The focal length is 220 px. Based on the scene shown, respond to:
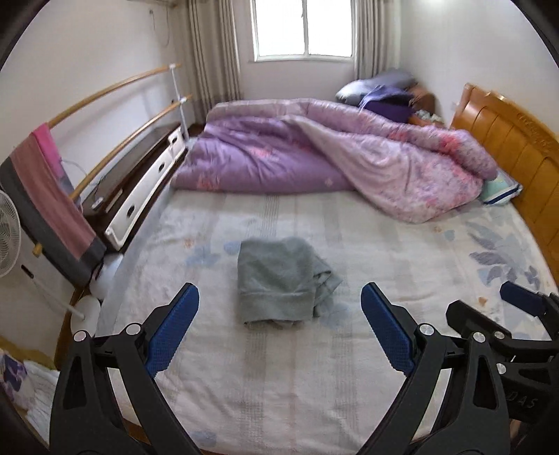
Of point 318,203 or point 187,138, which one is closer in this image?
point 318,203

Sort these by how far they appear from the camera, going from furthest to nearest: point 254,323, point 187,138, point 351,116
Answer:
point 187,138
point 351,116
point 254,323

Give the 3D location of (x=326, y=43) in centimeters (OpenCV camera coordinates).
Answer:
(67.1, -259.7, 220.5)

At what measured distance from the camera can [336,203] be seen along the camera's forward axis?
2.670 ft

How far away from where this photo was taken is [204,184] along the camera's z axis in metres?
0.864

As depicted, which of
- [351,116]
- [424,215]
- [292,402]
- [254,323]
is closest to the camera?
[292,402]

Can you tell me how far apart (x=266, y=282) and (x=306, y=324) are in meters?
0.151

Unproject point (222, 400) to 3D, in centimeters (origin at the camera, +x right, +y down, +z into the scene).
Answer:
(-13.4, 40.9, 36.1)

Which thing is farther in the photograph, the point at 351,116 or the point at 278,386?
the point at 351,116

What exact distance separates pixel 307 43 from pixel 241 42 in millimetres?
930

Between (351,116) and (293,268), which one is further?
(351,116)

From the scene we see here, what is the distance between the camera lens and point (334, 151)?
0.841 meters

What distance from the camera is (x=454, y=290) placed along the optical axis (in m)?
0.500

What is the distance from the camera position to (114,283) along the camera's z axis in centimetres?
56.0

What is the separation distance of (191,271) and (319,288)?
0.382 meters

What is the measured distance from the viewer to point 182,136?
239.4 cm

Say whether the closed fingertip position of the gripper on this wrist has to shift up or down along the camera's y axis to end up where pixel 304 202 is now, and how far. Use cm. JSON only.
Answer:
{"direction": "up", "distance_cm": 12.4}

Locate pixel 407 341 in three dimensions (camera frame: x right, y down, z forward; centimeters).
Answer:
(5.3, 4.9, 6.8)

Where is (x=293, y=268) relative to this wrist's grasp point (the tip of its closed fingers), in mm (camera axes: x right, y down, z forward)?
(34, 74, 402)

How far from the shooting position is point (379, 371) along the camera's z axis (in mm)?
388

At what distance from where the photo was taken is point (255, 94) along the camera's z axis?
8.820ft

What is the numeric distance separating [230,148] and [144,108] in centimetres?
177.5

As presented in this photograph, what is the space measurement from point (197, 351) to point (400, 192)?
2.934 ft

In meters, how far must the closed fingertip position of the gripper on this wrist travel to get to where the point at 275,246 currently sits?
0.437

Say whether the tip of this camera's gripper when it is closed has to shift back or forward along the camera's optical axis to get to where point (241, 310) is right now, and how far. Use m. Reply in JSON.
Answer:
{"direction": "forward", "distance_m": 0.370}

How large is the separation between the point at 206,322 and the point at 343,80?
3.243m

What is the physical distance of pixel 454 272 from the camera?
546 mm
